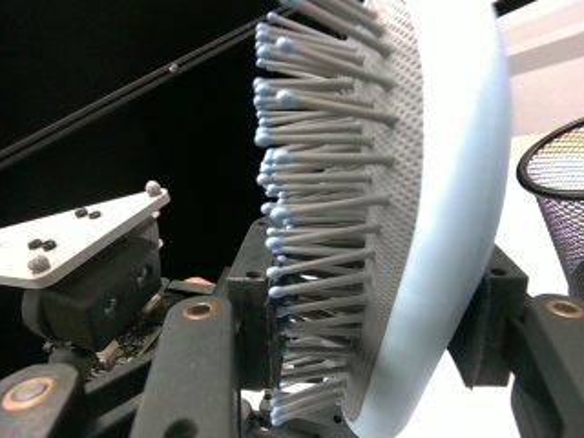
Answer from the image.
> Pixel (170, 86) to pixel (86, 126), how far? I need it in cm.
26.9 centimetres
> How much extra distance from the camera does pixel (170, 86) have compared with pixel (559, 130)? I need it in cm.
104.0 centimetres
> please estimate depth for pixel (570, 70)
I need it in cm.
122.4 centimetres
